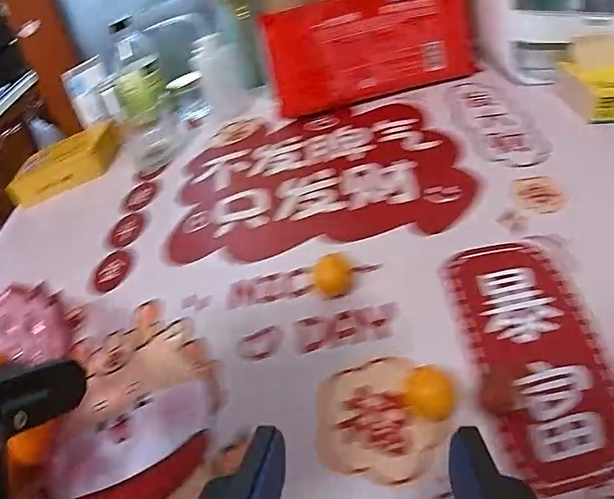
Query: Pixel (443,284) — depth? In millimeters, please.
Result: 349
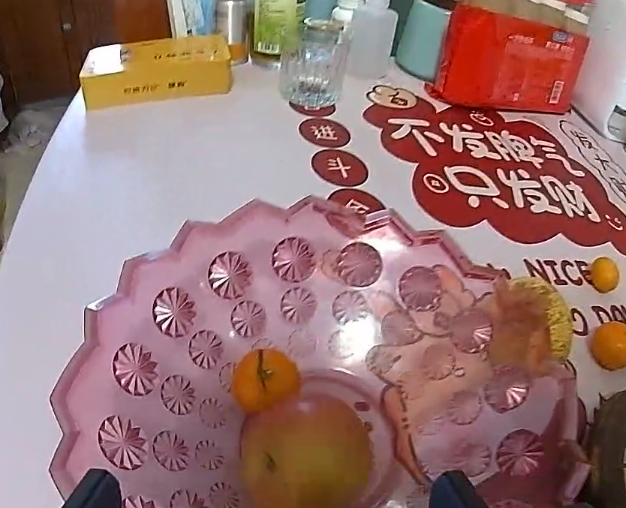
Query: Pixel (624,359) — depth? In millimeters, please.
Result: 312
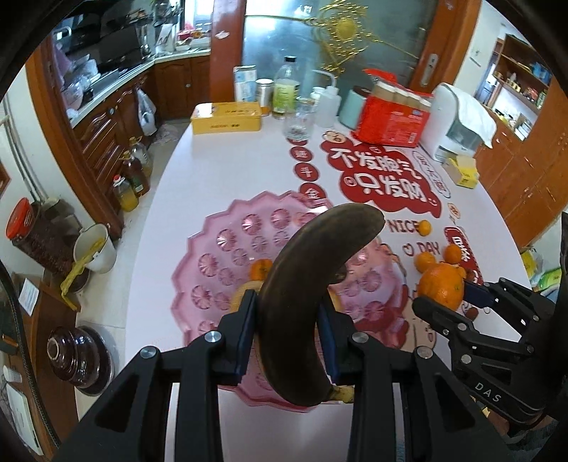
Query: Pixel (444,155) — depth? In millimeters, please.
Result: 585
